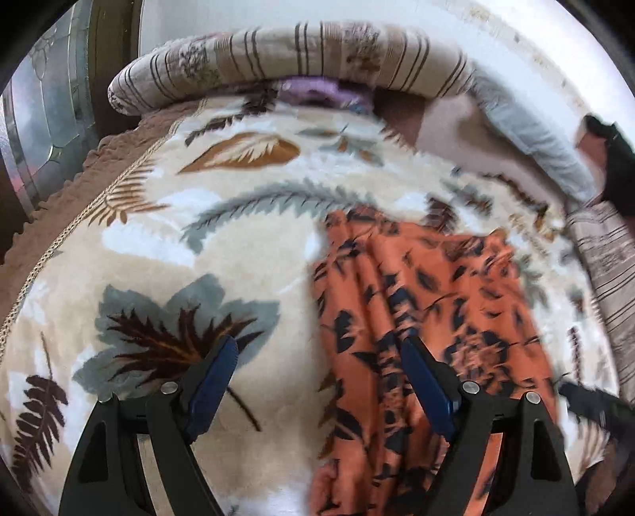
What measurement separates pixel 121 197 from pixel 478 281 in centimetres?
40.2

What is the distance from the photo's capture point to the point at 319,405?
0.463 ft

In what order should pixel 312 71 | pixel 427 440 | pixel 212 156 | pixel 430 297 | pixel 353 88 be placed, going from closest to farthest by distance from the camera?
pixel 427 440, pixel 430 297, pixel 212 156, pixel 312 71, pixel 353 88

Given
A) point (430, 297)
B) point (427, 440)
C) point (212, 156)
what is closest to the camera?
point (427, 440)

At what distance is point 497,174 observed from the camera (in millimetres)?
465

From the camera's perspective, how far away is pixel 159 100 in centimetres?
33.1

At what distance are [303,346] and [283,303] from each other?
3.6 cm

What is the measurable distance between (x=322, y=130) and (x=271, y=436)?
43.9cm

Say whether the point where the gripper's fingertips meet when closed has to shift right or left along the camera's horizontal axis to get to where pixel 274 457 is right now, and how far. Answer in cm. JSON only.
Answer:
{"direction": "left", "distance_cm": 2.5}

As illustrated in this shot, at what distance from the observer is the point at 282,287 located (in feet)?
0.624

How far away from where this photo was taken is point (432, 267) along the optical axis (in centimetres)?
18.9

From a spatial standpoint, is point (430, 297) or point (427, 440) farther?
point (430, 297)

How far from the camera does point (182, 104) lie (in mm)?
360

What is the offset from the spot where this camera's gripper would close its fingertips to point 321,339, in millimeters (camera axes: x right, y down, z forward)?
(4, 13, 40)

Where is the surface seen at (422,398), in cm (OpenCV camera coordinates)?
(4.4, 5.2, 8.4)

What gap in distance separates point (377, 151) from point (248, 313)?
37.1 centimetres

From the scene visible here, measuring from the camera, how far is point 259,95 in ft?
1.252

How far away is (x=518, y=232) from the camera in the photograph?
37.7 centimetres

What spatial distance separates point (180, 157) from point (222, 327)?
0.881 feet

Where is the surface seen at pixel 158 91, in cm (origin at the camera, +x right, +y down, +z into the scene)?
(-31.3, -36.0, 30.2)

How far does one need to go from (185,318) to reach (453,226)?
0.347 meters

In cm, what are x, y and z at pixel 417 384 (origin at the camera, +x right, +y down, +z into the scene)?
(4.4, 4.8, 9.1)

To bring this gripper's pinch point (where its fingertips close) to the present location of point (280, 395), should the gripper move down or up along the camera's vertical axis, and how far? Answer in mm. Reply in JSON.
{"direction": "down", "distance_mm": 43}

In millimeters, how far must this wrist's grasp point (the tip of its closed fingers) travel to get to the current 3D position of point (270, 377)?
46

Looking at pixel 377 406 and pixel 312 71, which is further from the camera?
pixel 312 71

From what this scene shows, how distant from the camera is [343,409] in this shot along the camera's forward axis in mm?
117

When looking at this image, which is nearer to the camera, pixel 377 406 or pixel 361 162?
pixel 377 406
